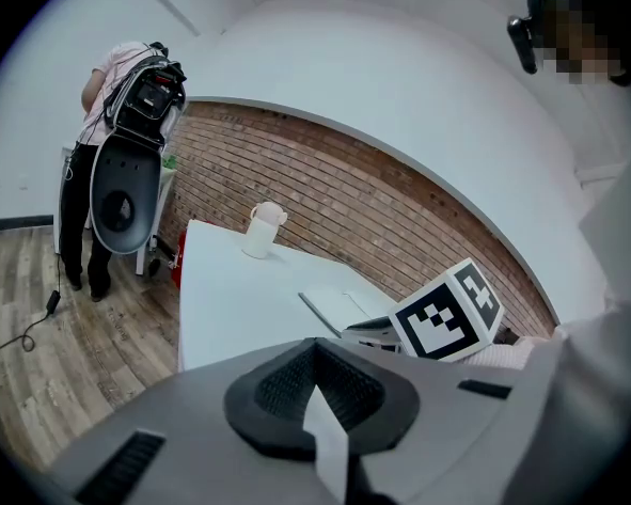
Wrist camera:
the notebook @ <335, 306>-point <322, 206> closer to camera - The notebook @ <335, 306>
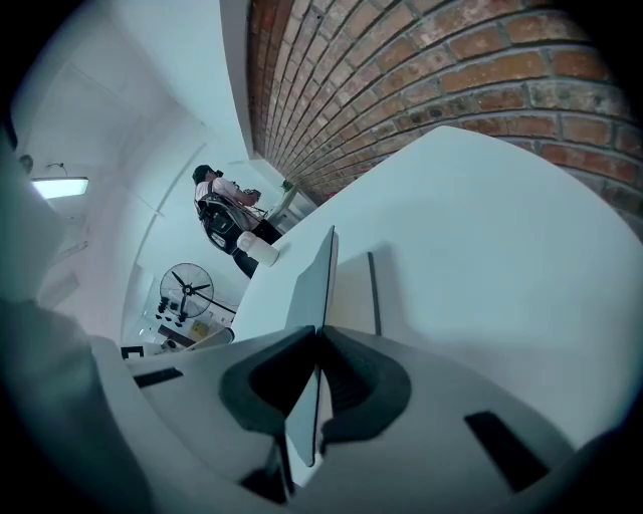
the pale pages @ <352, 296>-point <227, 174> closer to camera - The pale pages @ <352, 296>
